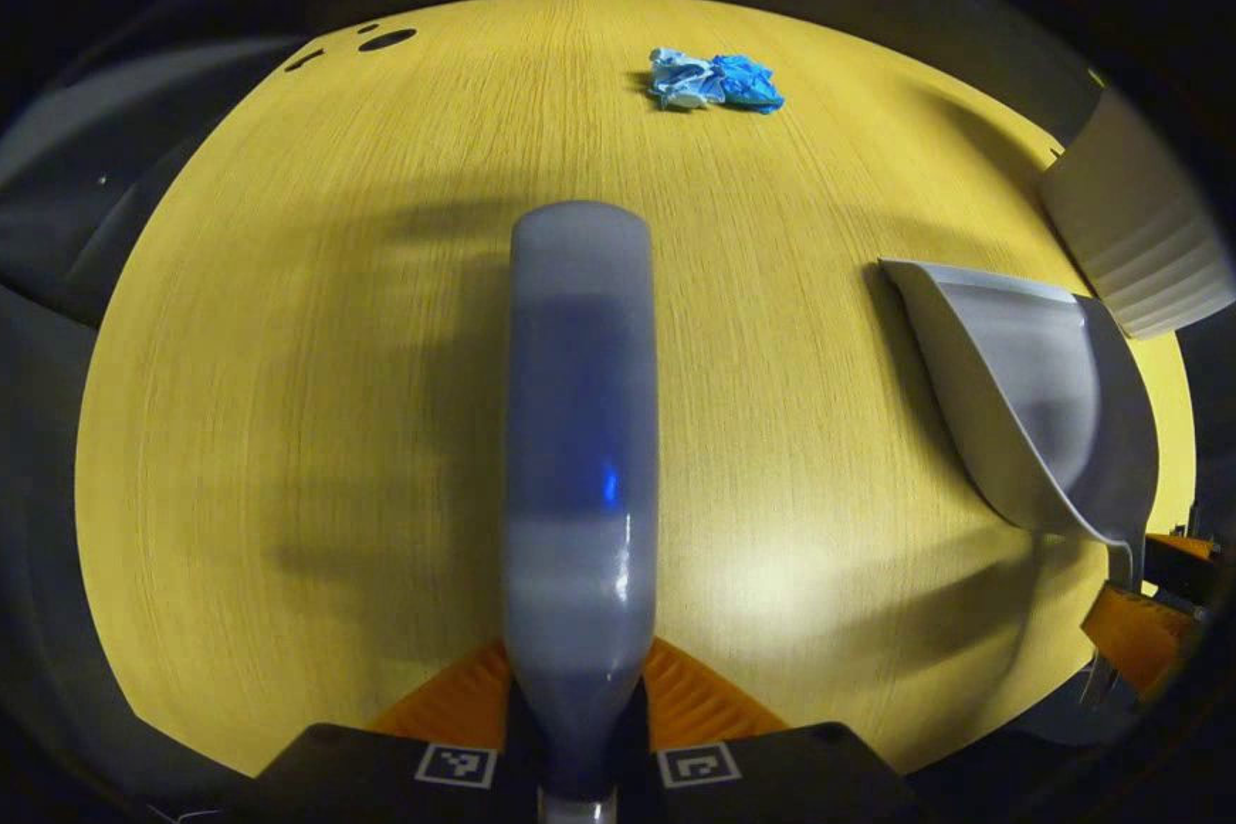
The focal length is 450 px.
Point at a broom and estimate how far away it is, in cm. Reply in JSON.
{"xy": [579, 447], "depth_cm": 9.5}
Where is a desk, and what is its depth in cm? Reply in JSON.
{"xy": [308, 379], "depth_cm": 15.3}
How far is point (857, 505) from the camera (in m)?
0.144
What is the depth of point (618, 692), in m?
0.086
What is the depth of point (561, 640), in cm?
8.7
